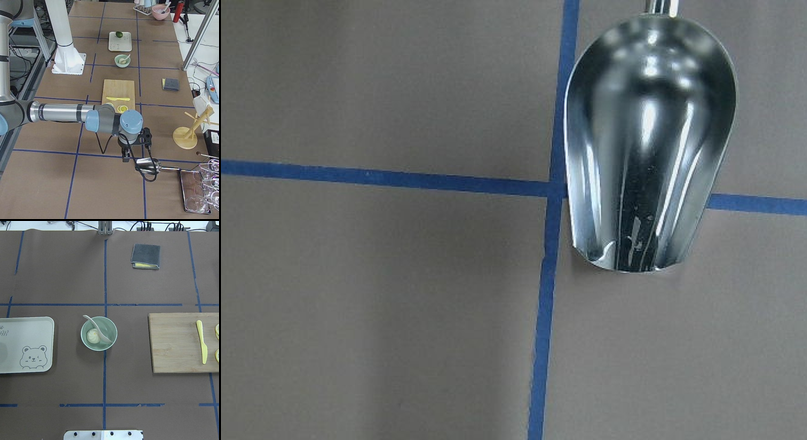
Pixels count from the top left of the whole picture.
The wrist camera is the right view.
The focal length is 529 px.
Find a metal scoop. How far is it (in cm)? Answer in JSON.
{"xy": [649, 150], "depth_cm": 31.2}
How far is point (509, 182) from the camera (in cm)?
34.9
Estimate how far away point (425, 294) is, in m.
0.355
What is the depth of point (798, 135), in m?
0.334
